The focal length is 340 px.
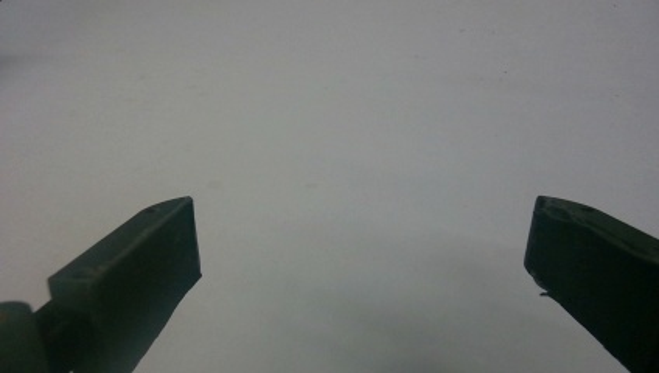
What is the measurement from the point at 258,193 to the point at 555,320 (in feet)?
0.49

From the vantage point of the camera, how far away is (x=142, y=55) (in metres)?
0.33

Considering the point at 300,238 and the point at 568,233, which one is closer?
the point at 568,233

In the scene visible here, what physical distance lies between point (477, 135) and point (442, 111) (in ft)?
0.10

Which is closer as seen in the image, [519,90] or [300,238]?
[300,238]

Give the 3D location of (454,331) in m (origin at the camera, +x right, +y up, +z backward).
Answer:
(0.048, -0.056, -0.130)

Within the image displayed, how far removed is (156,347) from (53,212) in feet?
0.41

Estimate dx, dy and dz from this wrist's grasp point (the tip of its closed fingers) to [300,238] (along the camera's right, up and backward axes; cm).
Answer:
(-2.3, -1.9, -5.5)

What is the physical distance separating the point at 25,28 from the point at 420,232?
56.0 centimetres

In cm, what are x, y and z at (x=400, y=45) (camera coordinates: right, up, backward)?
(5.7, 11.2, -26.9)

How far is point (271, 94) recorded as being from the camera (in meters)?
0.25

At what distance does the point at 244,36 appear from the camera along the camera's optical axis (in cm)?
32.4

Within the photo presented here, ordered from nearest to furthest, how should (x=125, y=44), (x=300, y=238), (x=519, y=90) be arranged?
(x=300, y=238)
(x=519, y=90)
(x=125, y=44)

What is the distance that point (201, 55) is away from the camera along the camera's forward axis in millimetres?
314

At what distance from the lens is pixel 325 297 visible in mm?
146

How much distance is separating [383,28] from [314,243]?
0.22 meters

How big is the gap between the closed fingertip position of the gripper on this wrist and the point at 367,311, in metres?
0.05

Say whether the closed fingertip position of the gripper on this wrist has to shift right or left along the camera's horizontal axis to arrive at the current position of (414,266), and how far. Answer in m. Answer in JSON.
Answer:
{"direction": "right", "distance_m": 0.029}

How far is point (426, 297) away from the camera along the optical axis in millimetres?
140

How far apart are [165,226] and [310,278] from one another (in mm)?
87

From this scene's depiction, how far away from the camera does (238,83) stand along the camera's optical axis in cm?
27.1

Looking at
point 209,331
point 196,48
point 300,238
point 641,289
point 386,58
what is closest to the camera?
point 641,289

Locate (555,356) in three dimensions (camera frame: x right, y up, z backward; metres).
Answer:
(0.081, -0.061, -0.119)

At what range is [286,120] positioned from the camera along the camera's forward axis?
0.23 m

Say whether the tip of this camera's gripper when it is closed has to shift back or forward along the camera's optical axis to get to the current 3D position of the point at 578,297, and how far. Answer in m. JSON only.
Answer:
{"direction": "back", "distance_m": 0.037}

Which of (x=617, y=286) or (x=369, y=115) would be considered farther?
(x=369, y=115)

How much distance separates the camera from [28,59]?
0.37 meters
